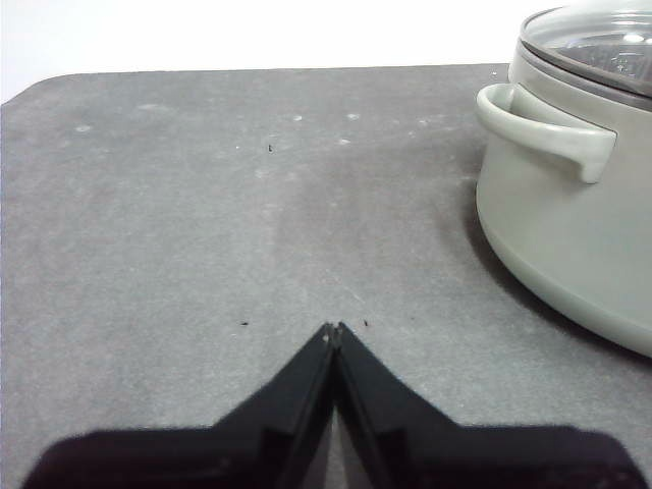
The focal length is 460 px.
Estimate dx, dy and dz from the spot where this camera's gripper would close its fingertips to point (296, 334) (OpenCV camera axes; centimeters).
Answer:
(-2.1, 2.5, 13.7)

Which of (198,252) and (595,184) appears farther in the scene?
(198,252)

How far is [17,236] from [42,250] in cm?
3.1

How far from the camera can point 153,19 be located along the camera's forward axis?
26.02 inches

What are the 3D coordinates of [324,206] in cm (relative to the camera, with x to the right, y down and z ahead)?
(-0.8, -3.2, 38.3)

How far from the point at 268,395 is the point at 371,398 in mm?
20

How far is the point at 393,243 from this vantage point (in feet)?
1.116

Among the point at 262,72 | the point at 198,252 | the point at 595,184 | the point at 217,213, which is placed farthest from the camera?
the point at 262,72

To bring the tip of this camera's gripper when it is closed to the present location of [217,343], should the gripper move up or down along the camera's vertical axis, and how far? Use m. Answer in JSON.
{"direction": "down", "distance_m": 0.029}

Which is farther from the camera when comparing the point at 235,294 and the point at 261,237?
the point at 261,237

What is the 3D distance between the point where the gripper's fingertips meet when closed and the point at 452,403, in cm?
12.8

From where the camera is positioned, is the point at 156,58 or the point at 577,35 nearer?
the point at 577,35

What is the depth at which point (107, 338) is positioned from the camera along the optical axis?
26.7cm

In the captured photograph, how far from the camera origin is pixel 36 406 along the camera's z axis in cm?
23.2

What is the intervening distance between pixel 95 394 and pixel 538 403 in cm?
22.4

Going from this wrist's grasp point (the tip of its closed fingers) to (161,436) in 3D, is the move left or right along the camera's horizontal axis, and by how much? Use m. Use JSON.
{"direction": "left", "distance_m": 0.021}

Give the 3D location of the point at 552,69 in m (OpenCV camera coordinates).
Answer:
(0.107, -0.086, 0.228)

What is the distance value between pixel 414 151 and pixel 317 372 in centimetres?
39.7

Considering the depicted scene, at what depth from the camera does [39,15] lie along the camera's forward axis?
0.645 metres

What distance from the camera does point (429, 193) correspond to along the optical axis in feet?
1.309

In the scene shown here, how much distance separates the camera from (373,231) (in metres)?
0.354

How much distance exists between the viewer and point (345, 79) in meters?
0.658

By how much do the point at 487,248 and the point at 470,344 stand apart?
9.7 centimetres

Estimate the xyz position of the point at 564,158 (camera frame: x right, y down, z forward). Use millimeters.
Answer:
(109, -41, 220)

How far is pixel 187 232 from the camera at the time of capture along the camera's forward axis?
0.352 m

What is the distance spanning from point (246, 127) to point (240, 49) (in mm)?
242

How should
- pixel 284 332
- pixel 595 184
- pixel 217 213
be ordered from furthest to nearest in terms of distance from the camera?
pixel 217 213 > pixel 284 332 > pixel 595 184
